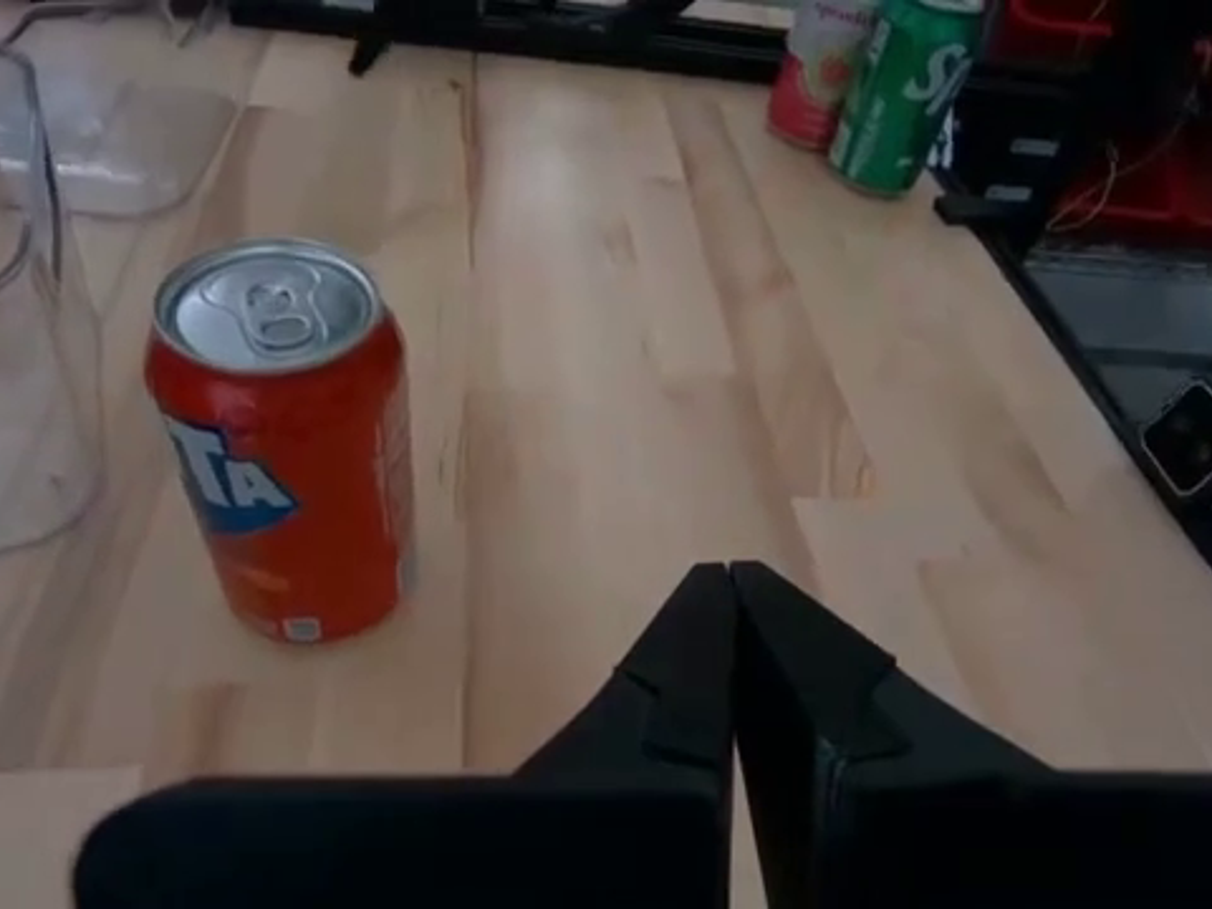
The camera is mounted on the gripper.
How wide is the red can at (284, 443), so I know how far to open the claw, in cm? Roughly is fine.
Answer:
Roughly 6 cm
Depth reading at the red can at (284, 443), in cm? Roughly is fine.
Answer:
Roughly 21 cm
